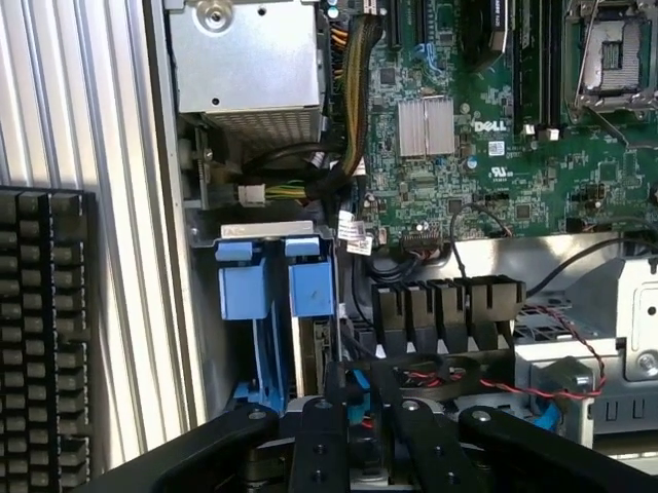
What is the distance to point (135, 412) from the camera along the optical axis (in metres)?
0.378

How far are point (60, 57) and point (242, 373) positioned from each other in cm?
30.0

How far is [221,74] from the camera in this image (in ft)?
0.580

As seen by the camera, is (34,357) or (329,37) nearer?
(329,37)

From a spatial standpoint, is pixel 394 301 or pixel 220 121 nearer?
pixel 220 121

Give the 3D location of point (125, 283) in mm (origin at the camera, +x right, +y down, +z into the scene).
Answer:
(-181, 29, 359)

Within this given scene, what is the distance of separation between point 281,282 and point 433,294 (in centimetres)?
10.4

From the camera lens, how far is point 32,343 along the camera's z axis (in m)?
0.323

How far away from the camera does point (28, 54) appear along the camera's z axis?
330 mm

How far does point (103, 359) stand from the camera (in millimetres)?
366

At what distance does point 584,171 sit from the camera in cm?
33.9

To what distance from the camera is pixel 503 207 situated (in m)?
0.340

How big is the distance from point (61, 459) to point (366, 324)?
28.7 centimetres

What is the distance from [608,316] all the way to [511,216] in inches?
4.17

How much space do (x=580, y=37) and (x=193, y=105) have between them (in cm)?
31.9

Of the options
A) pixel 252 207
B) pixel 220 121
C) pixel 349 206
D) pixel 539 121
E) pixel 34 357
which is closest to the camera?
pixel 220 121

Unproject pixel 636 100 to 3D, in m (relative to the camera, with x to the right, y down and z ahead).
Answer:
(0.252, -0.124, 0.327)

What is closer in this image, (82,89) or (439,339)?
(439,339)

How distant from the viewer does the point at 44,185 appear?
34.2 centimetres

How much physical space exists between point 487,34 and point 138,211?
304 mm

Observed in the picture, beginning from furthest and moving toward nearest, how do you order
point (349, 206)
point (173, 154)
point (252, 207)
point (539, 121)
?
point (539, 121) > point (349, 206) > point (252, 207) > point (173, 154)

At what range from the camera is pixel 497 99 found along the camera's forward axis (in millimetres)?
328

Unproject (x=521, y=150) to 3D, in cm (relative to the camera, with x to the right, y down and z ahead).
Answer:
(16.1, -8.4, 33.4)
